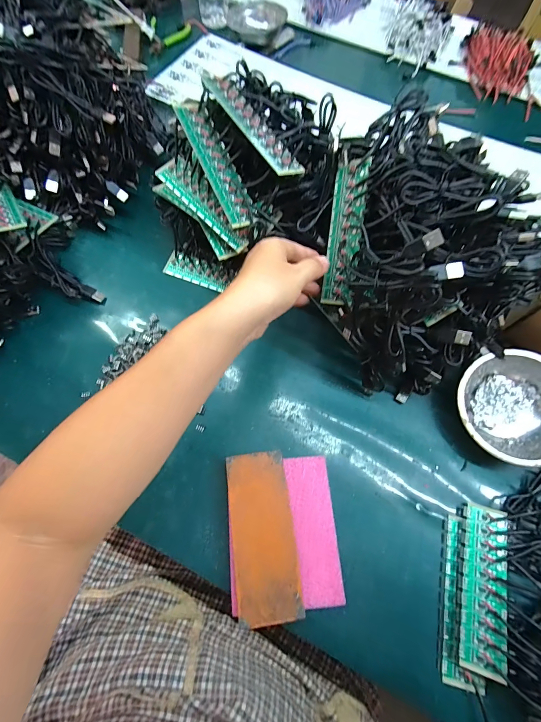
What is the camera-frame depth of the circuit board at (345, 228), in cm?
33.8
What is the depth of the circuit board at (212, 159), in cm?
34.8
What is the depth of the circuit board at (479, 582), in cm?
31.7
